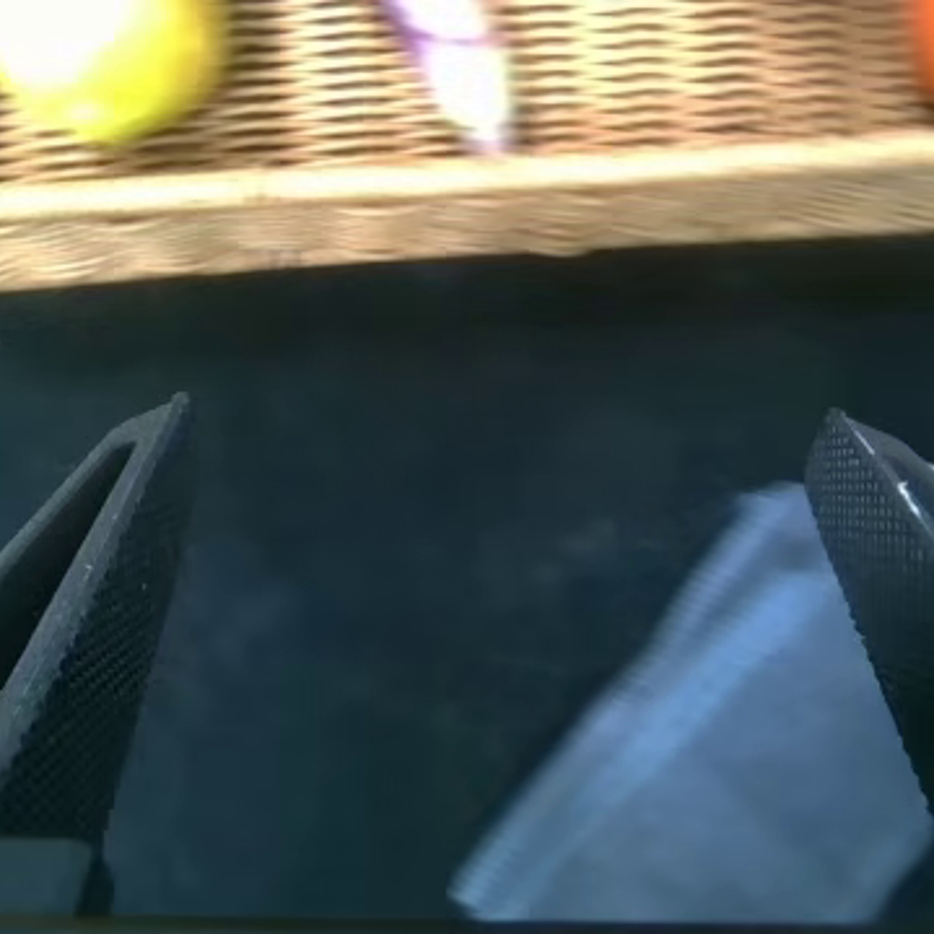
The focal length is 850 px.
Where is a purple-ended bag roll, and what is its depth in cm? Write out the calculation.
Pixel: (478, 63)
Edge pixels: (426, 86), (502, 47)
Span in the image = √((502 - 426)² + (86 - 47)²) = 85 px
Actual span ≈ 2.4 cm
Depth = focal length × actual span / span in the image = 850 × 2.4 / 85 = 24.0 cm
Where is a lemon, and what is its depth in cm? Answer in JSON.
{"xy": [102, 63], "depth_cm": 20.8}
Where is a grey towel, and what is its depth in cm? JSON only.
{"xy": [719, 805], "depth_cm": 22.3}
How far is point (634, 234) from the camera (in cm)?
25.1
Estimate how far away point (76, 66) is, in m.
0.206
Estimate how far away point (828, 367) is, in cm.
26.3
